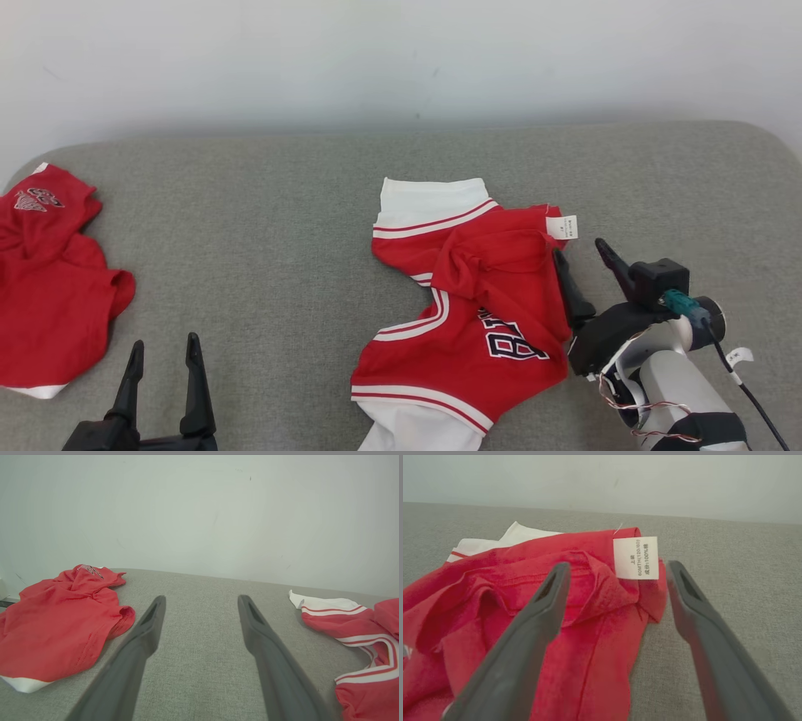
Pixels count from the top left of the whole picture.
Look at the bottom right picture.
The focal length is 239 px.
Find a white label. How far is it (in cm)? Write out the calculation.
Location: (636, 557)
Opposite edges: (614, 560), (658, 558)
Size in the image = √((658 - 614)² + (560 - 558)²) = 44 px
True size ≈ 3.1 cm
Depth = focal length × true size / size in the image = 239 × 3.1 / 44 = 16.8 cm
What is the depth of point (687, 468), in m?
0.467
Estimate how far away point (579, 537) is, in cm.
18.2
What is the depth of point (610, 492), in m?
0.527
